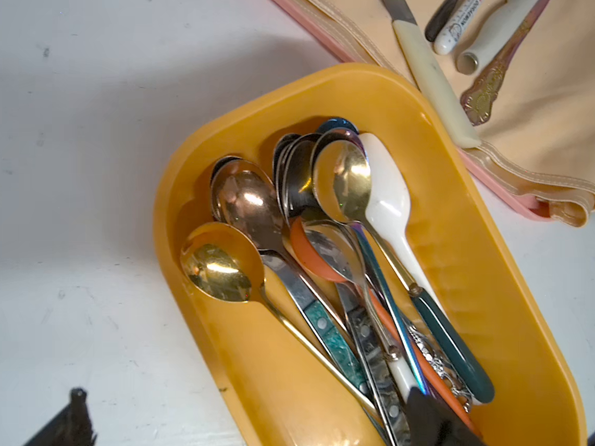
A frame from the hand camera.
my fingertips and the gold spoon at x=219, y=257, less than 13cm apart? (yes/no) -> Yes.
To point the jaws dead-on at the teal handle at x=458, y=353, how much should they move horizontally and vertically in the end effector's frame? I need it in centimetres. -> Right by 13.3cm / down by 8.6cm.
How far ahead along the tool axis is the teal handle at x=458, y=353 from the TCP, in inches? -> 3.9in.
